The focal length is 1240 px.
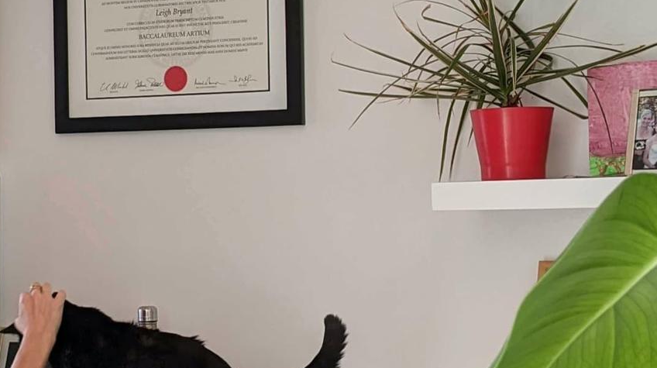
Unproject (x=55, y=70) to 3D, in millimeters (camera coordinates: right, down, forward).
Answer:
(-597, -252, 2699)

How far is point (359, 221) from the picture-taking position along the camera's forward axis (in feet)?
8.20

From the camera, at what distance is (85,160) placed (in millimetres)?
2682

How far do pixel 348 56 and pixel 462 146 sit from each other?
29 centimetres

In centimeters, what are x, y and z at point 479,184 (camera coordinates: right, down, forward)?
(26, 0, 223)

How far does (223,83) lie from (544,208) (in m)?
0.73

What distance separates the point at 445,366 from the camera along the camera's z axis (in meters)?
2.43

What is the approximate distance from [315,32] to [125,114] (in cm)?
44

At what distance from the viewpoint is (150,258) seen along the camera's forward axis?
2.63m

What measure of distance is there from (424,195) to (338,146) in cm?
20

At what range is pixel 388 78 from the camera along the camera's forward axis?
2.51 meters

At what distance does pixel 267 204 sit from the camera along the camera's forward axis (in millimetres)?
2552

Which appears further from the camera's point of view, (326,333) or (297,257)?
(297,257)

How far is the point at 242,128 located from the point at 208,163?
0.34ft

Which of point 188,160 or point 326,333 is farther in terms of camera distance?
point 188,160

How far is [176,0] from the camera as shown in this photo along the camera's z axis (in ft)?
8.61

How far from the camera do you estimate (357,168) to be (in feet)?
8.22

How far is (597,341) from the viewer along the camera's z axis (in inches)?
16.7

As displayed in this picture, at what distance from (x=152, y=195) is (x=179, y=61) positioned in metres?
0.29

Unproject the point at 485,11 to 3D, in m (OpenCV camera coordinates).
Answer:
(0.28, -0.31, 2.36)
